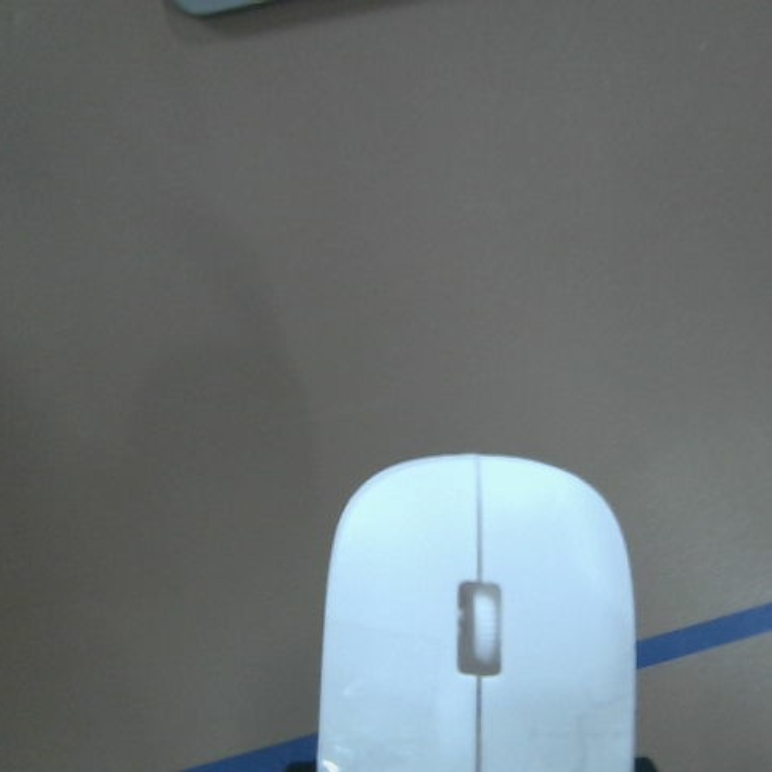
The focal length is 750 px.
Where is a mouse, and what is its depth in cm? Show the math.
Location: (449, 539)
Edge pixels: (325, 612), (632, 612)
Size in pixels = 632 - 325 = 307 px
Physical size ≈ 5.1 cm
Depth = focal length * physical size / size in pixels = 750 * 5.1 / 307 = 12.5 cm
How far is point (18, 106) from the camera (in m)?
0.243
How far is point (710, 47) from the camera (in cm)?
25.8
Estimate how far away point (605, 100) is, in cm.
25.6
